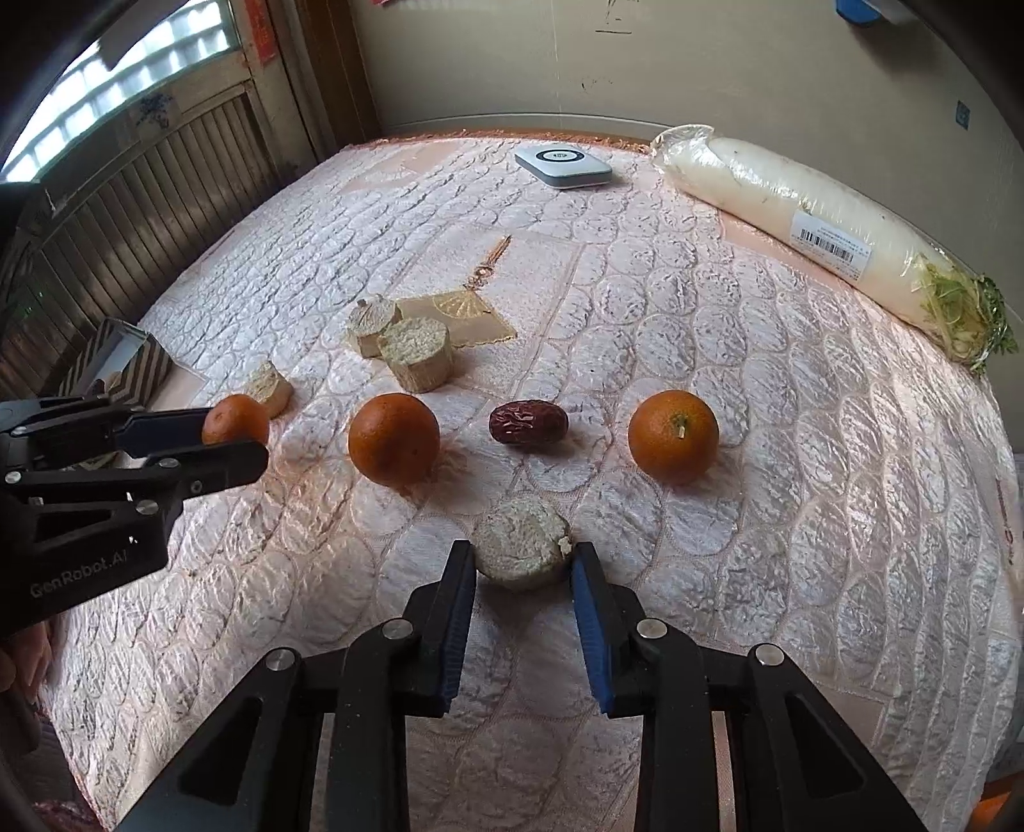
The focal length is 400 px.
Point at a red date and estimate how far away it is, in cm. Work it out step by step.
Pixel: (517, 423)
Edges: (489, 422), (568, 422)
Size in pixels = 568 - 489 = 79 px
Real size ≈ 2.9 cm
Depth = focal length × real size / size in pixels = 400 × 2.9 / 79 = 14.7 cm
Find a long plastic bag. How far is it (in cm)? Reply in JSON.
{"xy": [716, 169], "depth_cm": 20.2}
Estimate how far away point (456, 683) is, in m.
0.075
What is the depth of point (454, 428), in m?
0.161
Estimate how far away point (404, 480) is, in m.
0.138
